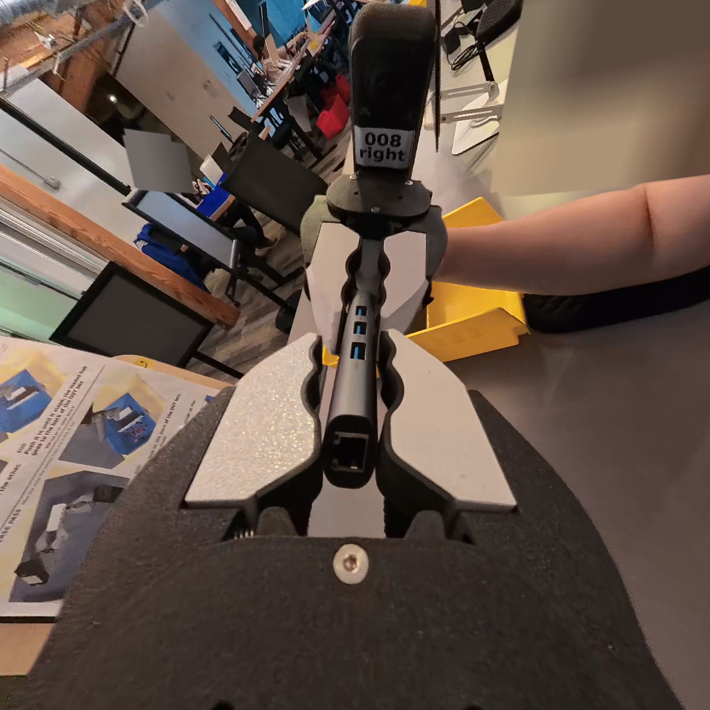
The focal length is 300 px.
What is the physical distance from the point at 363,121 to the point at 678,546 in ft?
1.305

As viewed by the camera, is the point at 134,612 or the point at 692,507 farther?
the point at 692,507

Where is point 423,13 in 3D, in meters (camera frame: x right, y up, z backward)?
(0.033, 0.165, -0.144)

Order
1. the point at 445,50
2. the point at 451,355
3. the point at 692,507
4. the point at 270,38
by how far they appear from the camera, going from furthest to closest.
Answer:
1. the point at 270,38
2. the point at 445,50
3. the point at 451,355
4. the point at 692,507

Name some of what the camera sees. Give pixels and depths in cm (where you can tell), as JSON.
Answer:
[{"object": "smooth grey table", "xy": [576, 422], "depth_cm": 32.2}, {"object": "black padded mat", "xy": [614, 303], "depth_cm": 33.8}, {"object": "open yellow plastic bin", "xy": [472, 307]}]

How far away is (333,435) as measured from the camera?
8.8 cm

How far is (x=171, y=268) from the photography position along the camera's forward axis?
2981 millimetres

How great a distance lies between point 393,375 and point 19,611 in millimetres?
473

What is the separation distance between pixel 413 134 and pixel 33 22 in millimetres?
6393

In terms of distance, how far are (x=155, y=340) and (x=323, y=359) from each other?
26.76 inches

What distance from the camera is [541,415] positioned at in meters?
0.347

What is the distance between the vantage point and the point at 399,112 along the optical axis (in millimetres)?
176

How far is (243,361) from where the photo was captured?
2627 millimetres

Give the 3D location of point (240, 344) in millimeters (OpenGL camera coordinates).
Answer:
(-1101, 101, -2865)

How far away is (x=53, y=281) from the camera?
315.3cm

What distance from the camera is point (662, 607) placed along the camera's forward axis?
0.231m

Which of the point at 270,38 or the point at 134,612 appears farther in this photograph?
the point at 270,38

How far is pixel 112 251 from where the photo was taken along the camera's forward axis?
2.430m
